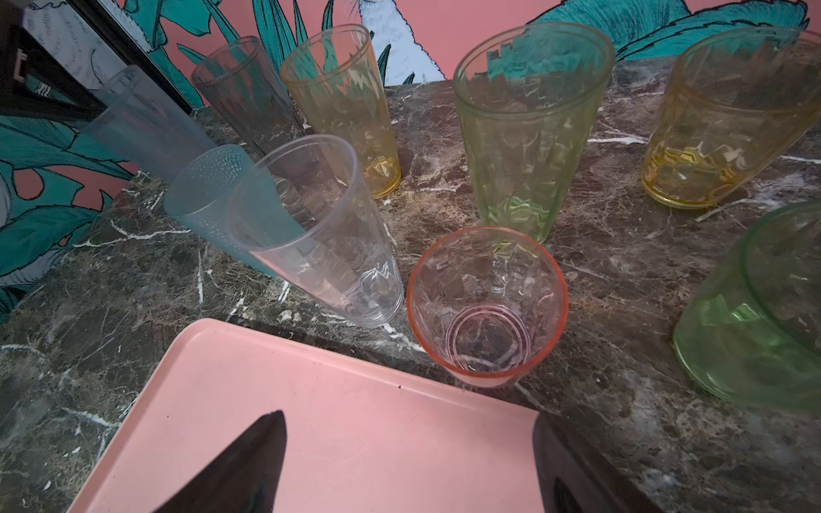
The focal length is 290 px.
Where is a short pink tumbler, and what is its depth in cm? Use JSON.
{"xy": [514, 325], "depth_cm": 22.8}
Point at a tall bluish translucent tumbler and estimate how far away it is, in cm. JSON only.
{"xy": [143, 127], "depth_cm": 30.2}
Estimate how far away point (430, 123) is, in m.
0.388
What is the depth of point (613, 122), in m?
0.306
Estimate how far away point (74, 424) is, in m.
0.302
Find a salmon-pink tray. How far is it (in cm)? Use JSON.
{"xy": [400, 442], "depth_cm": 21.0}
